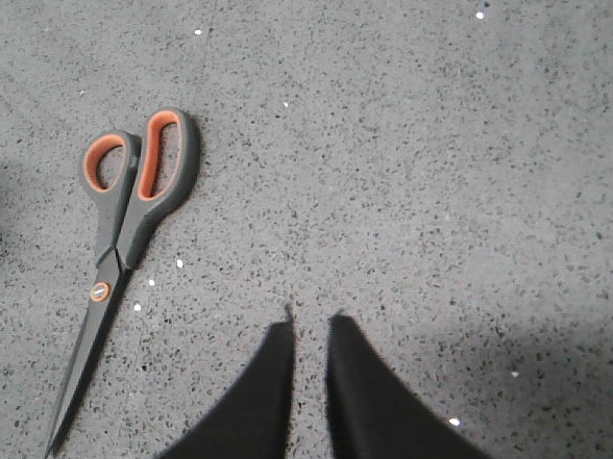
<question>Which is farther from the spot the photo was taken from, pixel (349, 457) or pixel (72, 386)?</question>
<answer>Pixel (72, 386).</answer>
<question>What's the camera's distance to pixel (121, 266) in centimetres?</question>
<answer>28.1 cm.</answer>
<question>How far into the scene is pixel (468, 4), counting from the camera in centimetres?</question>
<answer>29.7 cm.</answer>
